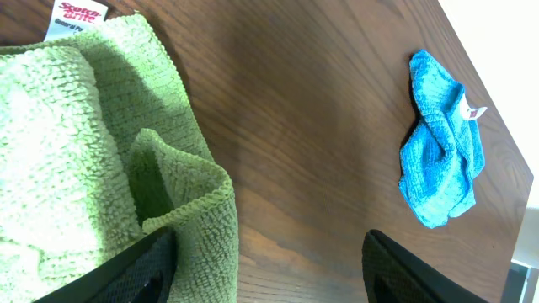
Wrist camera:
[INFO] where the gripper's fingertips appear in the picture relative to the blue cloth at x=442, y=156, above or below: below
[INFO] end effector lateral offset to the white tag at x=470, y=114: 23.1 centimeters to the right
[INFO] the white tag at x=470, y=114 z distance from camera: 31.0 centimeters
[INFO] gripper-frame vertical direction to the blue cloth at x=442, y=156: down
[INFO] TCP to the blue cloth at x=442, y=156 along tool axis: 18.9 centimeters
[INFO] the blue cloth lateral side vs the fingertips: right
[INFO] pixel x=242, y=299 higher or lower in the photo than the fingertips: lower
